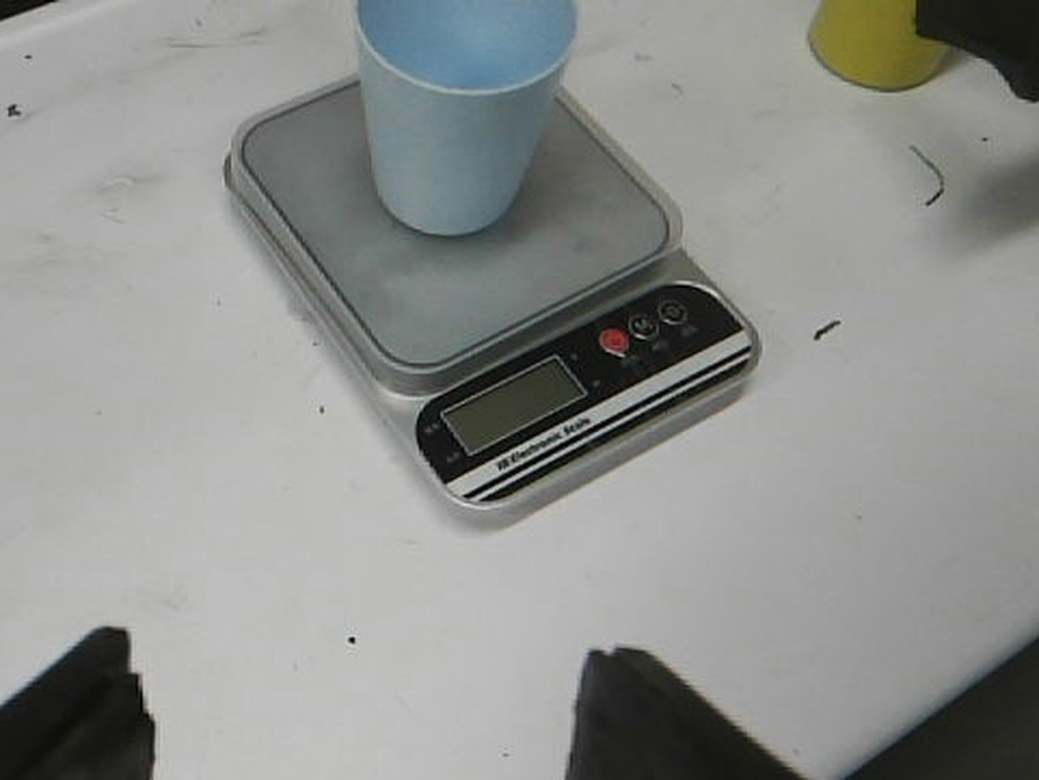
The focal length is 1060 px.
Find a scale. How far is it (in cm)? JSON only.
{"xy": [538, 346], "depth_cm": 41.3}
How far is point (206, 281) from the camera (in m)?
0.448
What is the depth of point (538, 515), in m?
0.399
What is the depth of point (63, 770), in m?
0.092
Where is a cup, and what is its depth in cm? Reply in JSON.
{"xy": [433, 182], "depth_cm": 38.3}
